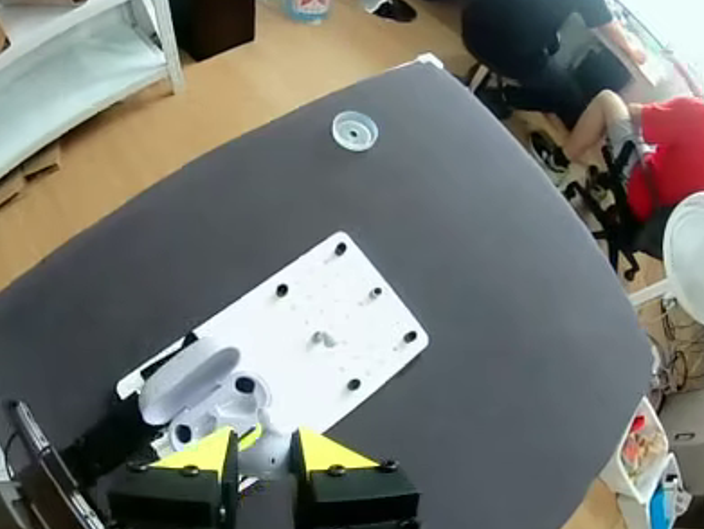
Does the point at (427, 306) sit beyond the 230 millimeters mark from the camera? Yes.
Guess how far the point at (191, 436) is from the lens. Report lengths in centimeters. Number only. 13.6
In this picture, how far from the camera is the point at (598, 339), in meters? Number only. 0.481
